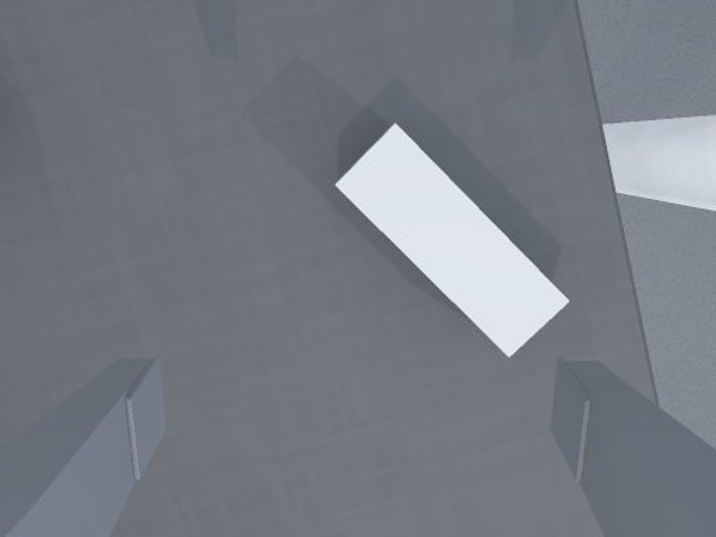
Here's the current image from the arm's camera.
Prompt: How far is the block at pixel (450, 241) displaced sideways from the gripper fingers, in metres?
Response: About 0.032 m to the right.

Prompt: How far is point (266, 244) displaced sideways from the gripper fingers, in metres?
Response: About 0.036 m to the left.

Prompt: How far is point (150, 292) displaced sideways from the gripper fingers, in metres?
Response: About 0.082 m to the left.

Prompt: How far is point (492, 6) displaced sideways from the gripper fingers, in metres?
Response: About 0.049 m to the right.

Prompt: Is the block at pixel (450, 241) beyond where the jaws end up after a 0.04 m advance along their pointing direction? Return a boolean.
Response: true

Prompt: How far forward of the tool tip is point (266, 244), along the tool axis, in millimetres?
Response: That'd be 122 mm.

